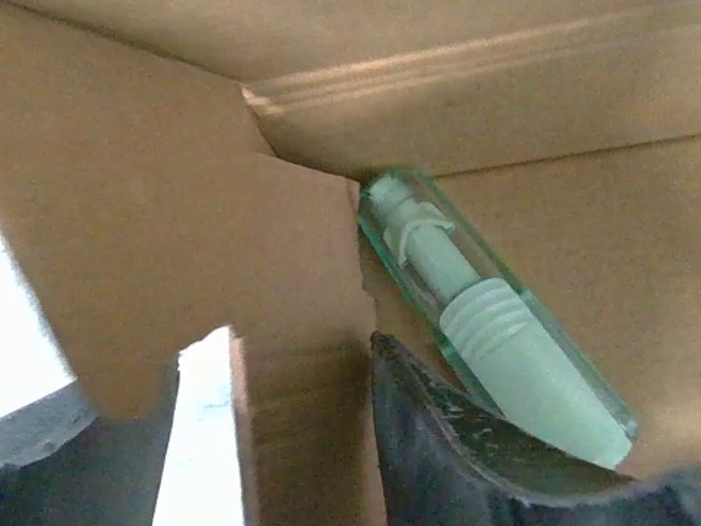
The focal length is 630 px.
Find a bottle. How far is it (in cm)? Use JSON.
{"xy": [521, 366], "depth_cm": 14.0}
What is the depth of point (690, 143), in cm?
14.9
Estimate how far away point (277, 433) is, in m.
0.12
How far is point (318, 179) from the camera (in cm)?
14.3
